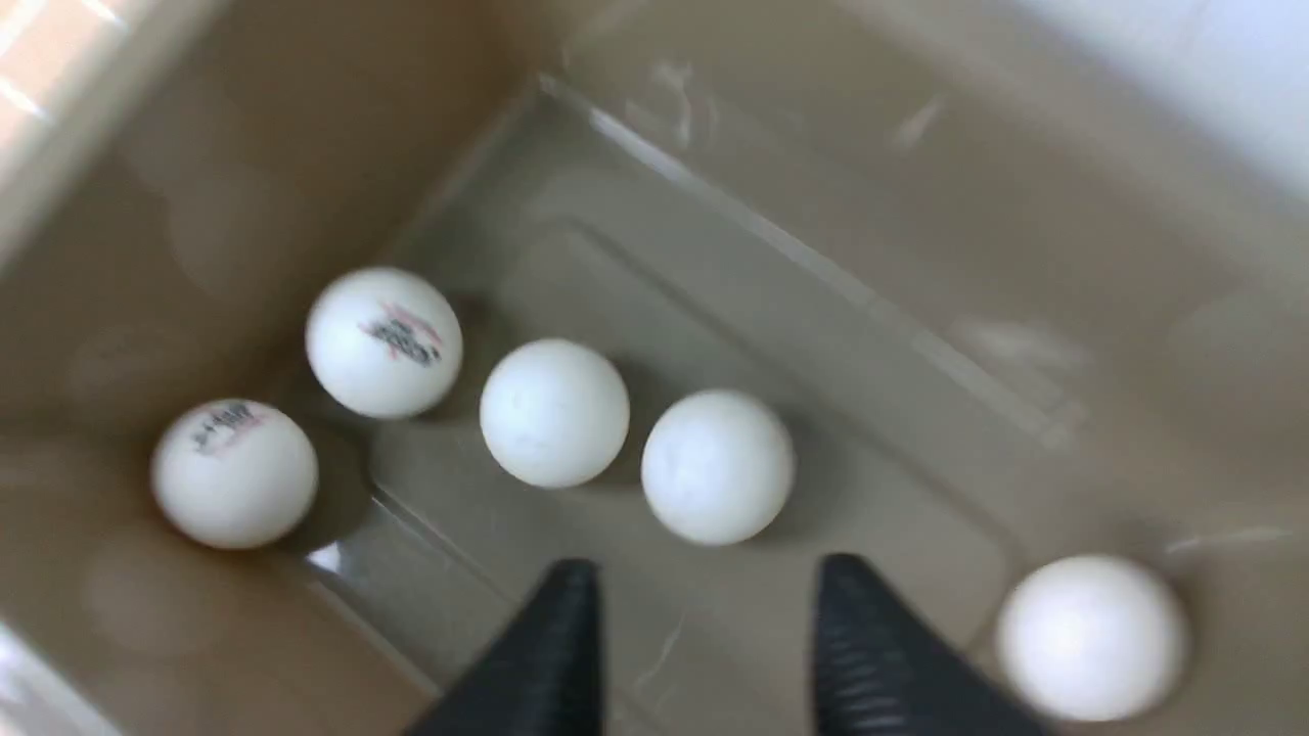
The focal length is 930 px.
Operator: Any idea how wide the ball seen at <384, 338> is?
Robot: around 4.0 cm
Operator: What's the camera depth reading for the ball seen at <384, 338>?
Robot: around 24.0 cm
